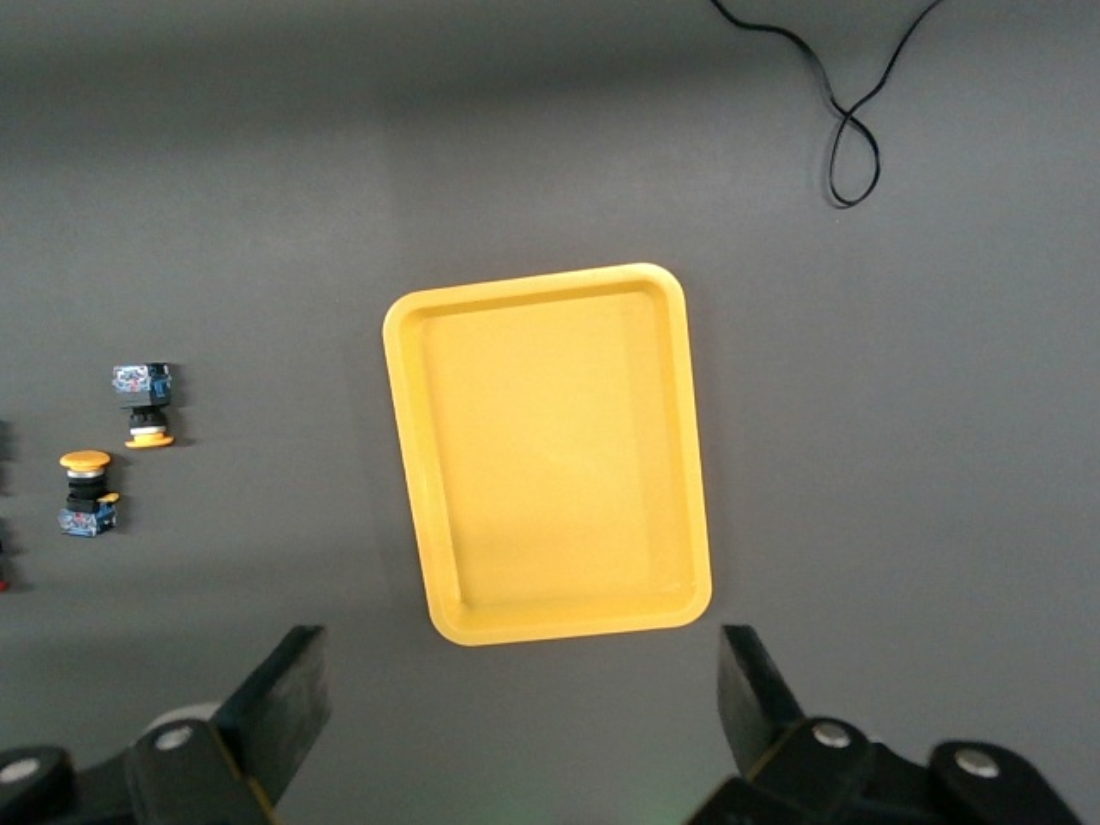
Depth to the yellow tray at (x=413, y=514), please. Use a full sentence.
From where the picture was taken, the yellow tray at (x=413, y=514) is about 624 millimetres away.
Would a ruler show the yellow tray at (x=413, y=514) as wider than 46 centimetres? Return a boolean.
false
